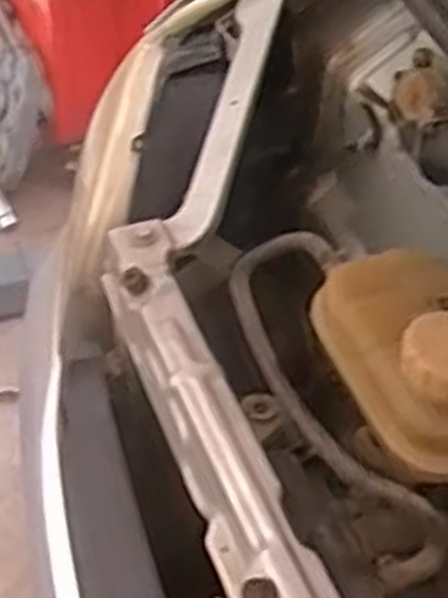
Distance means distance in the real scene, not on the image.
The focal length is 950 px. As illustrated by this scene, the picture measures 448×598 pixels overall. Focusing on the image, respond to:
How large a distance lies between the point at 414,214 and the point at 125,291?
37.3 centimetres

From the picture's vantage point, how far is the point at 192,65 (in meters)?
1.08

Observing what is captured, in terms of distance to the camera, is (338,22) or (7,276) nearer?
(338,22)

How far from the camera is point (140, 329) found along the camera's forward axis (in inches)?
33.80

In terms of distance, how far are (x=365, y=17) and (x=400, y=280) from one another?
0.46 m

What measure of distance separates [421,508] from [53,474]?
412 millimetres

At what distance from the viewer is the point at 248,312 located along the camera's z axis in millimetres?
827

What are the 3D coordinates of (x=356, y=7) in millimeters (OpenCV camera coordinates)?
(162, -352, 1130)

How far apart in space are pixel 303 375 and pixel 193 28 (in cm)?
45.7

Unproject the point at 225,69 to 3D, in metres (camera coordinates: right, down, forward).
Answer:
(0.002, -0.263, 1.069)

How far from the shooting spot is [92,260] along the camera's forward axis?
1.00 metres

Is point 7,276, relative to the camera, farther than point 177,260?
Yes

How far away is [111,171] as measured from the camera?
39.76 inches

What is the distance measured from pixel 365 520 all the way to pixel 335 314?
15.7 cm

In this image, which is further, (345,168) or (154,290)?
(345,168)

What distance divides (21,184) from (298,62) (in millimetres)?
1351

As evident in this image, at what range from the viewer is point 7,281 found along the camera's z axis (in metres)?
1.95

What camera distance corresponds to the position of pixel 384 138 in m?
1.03

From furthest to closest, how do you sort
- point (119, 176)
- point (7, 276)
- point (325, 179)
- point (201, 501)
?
point (7, 276)
point (325, 179)
point (119, 176)
point (201, 501)

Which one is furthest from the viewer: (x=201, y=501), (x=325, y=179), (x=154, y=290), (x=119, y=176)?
(x=325, y=179)

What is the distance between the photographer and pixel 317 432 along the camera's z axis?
77.4 cm

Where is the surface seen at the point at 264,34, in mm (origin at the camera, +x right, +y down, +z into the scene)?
(46, -298, 1052)

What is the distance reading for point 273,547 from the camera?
0.68 meters
